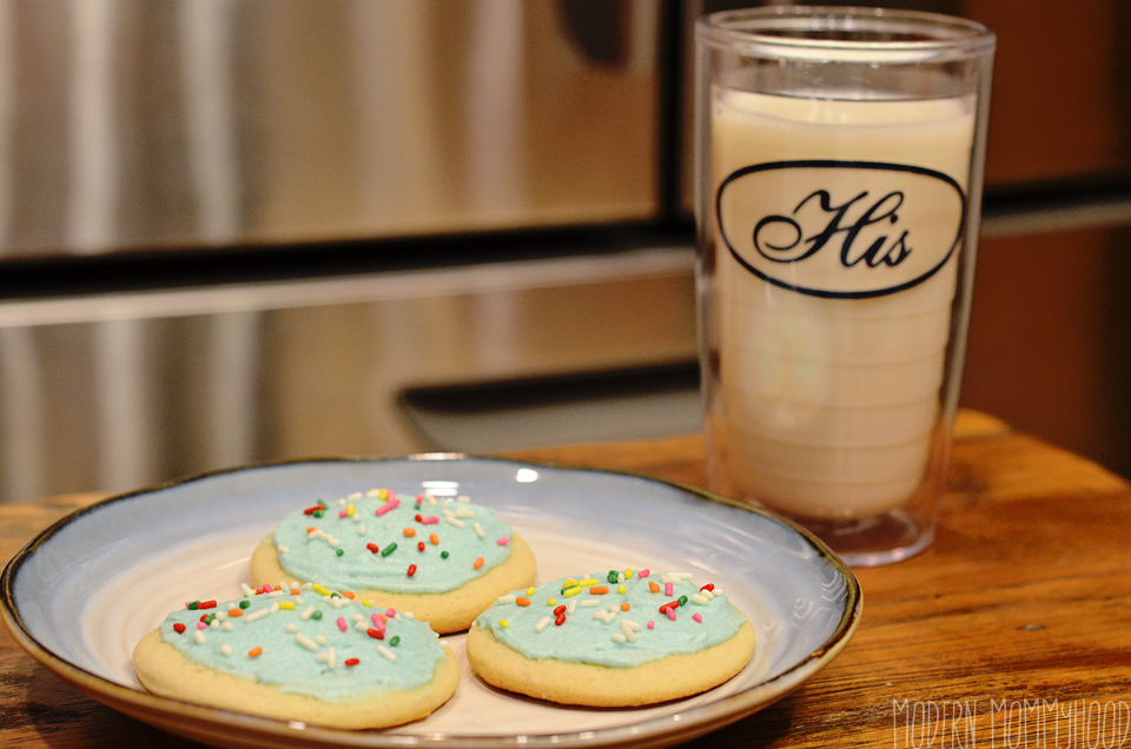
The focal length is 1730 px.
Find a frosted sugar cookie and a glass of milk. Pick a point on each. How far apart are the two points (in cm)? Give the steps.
Frosted sugar cookie: pixel (301, 660), depth ≈ 39.2 cm
Glass of milk: pixel (837, 260), depth ≈ 47.5 cm
Offset in the image plane ≈ 16.6 cm
Depth offset = 47.5 - 39.2 = 8.3 cm
Total distance = √(offset in the image plane² + depth offset²) = √(16.6² + 8.3²) = 18.6 cm
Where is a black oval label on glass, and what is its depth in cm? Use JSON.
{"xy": [840, 224], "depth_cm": 47.0}
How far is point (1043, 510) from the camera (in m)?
0.529
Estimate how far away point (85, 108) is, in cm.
67.0
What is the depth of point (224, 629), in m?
0.402
